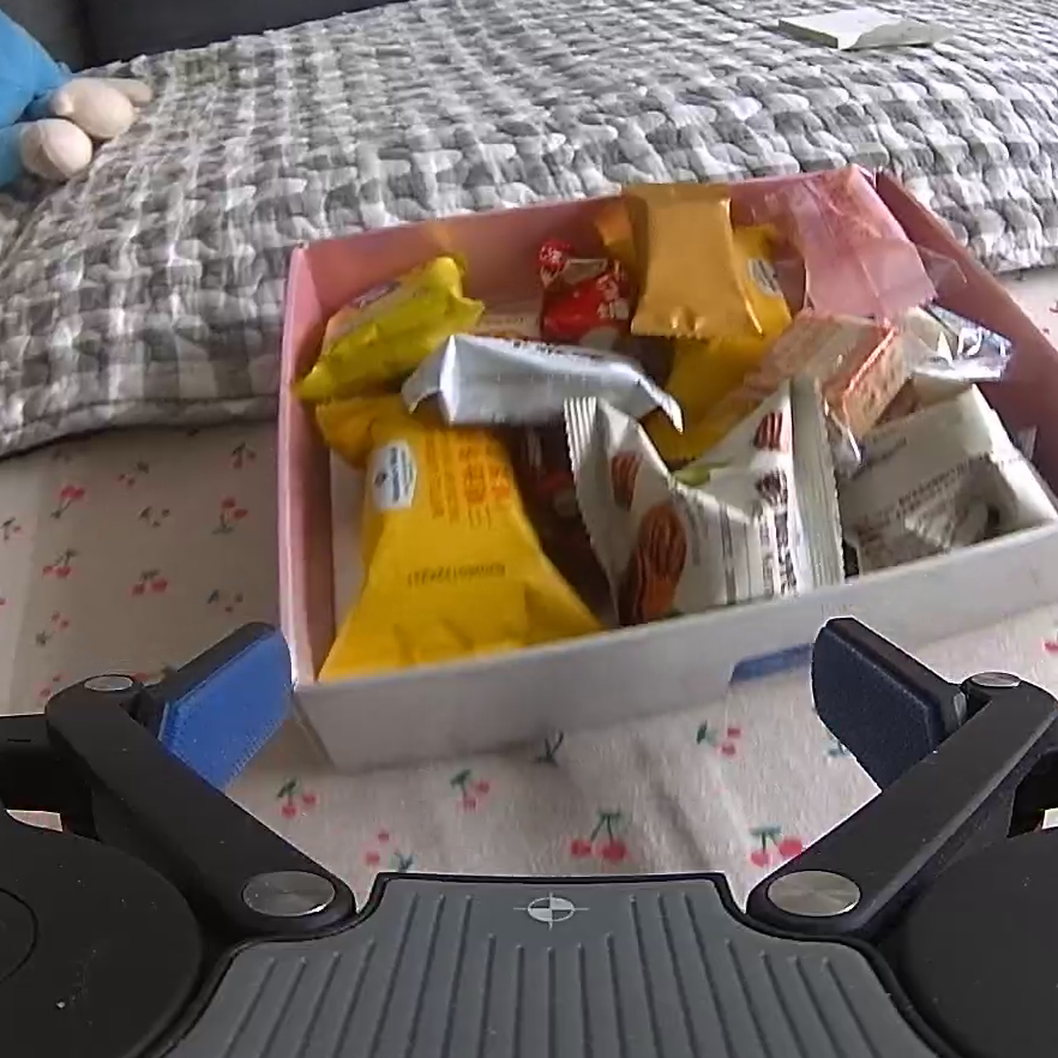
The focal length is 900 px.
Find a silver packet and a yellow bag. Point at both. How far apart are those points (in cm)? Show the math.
Silver packet: pixel (539, 374), depth ≈ 25.2 cm
Yellow bag: pixel (448, 558), depth ≈ 22.9 cm
Offset across the image ≈ 5.4 cm
Depth offset = 25.2 − 22.9 = 2.3 cm
Distance = √(offset across the image² + depth offset²) = √(5.4² + 2.3²) = 5.9 cm
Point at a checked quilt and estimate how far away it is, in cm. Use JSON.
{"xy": [673, 100], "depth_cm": 43.4}
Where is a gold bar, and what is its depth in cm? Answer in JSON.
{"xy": [698, 277], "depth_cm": 28.3}
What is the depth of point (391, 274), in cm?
35.3
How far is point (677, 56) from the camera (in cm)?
49.6
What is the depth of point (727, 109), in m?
0.422
